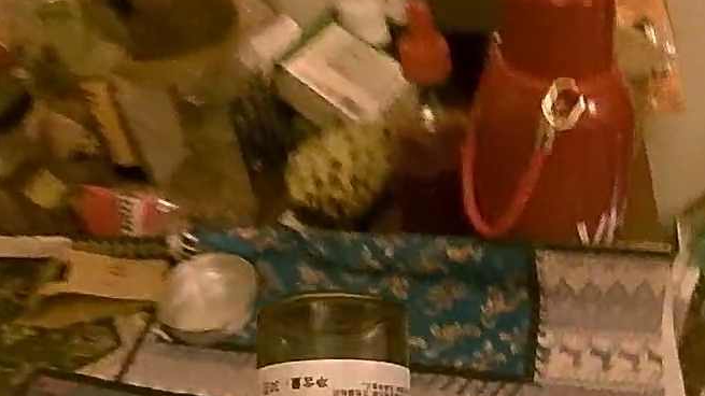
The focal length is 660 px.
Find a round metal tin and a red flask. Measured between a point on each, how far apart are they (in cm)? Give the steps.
Round metal tin: pixel (209, 293), depth ≈ 43.4 cm
Red flask: pixel (544, 107), depth ≈ 32.7 cm
Gap across the image ≈ 21.6 cm
Depth gap = 43.4 - 32.7 = 10.7 cm
Distance = √(gap across the image² + depth gap²) = √(21.6² + 10.7²) = 24.1 cm
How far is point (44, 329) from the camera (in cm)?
47.0
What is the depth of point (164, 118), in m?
0.454
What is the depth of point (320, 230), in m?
0.435
